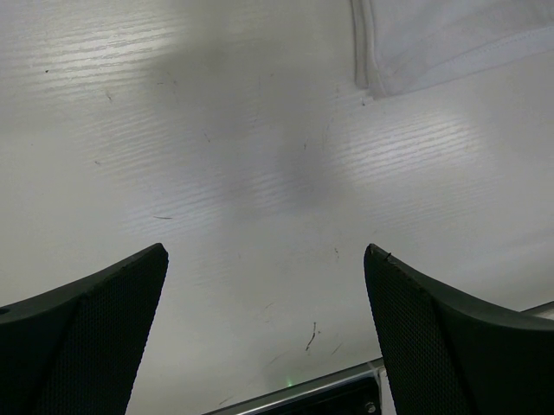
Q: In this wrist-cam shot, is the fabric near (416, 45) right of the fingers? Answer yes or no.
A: Yes.
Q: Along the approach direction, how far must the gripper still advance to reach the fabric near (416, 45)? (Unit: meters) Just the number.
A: 0.147
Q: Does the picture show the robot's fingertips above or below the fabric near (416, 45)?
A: Below.
